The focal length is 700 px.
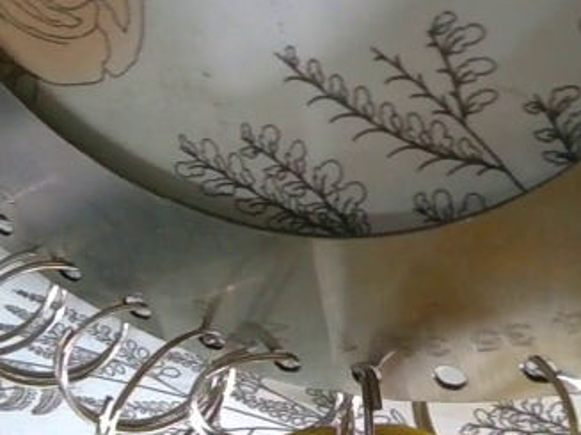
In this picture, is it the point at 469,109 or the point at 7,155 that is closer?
the point at 469,109

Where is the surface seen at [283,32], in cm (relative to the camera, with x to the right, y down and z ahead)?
(-0.1, -1.9, 7.2)

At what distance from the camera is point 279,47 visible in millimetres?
73

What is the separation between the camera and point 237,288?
0.094m

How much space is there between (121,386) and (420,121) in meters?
0.076

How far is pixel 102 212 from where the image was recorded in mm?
96

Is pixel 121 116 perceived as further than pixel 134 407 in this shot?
No

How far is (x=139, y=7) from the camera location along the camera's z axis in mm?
76

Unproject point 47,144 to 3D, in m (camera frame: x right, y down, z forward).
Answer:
(-0.031, -0.009, 0.092)

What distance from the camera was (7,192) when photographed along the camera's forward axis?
0.100m

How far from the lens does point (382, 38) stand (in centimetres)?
6.8

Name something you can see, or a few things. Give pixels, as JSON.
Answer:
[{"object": "large flat silvery-grey metal keyring", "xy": [573, 284]}]

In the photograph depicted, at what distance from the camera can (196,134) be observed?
83mm

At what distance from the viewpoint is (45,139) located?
92 millimetres

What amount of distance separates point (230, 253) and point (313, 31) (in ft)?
0.108

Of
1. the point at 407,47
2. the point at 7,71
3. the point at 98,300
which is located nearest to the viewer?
the point at 407,47

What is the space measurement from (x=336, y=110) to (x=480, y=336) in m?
0.032
